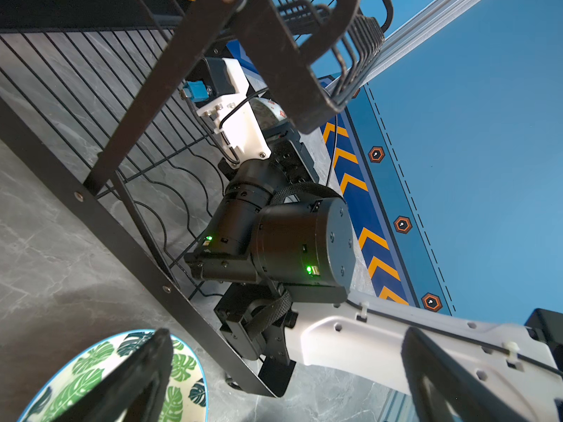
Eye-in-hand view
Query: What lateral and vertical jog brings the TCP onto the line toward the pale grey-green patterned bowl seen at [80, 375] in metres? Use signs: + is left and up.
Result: [0.151, -0.091]
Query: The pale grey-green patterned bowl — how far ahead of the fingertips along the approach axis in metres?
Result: 0.039
